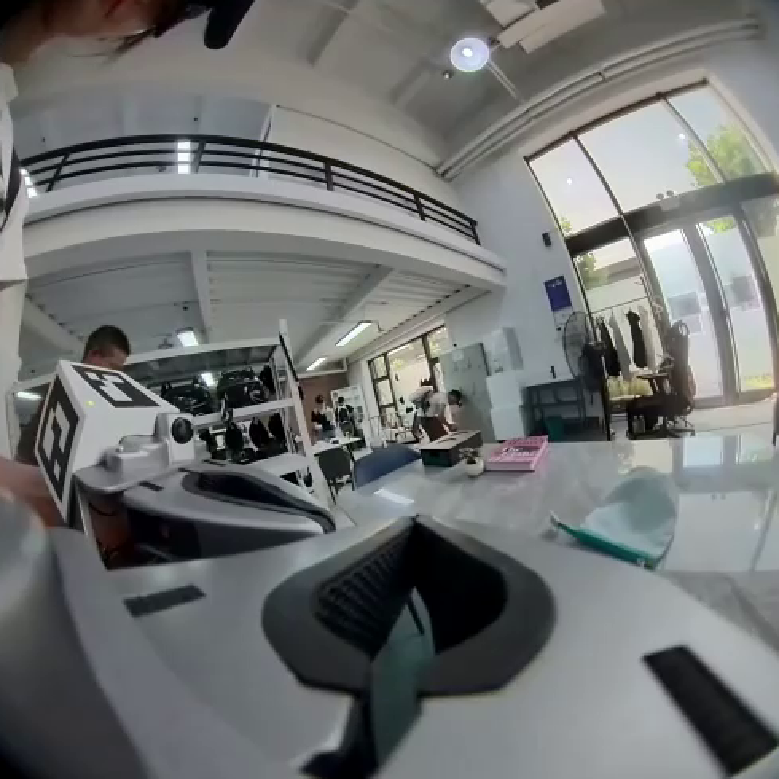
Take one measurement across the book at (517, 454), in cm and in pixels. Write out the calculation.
Real size: about 17.1 cm
Edge pixels: (489, 454), (544, 454)
Size in pixels = 544 - 489 = 55 px
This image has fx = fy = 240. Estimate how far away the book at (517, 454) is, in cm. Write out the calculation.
Depth = focal length * real size / size in pixels = 240 * 17.1 / 55 = 74.6 cm
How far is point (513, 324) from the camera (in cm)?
346.7
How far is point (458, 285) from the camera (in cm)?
379.9
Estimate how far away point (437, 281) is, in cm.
346.5
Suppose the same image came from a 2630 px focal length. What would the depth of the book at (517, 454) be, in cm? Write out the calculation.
Depth = focal length * real size / size in pixels = 2630 * 17.1 / 55 = 817.7 cm
